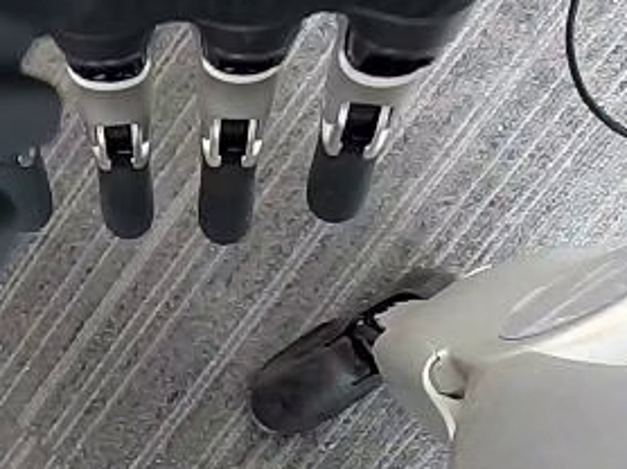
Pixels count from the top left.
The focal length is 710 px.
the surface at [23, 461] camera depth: 55.5 centimeters
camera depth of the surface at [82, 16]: 6.6 centimeters
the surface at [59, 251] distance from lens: 57.3 centimeters
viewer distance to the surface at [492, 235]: 60.0 centimeters
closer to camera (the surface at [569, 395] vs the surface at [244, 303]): the surface at [569, 395]
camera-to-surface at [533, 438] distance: 15.2 centimeters
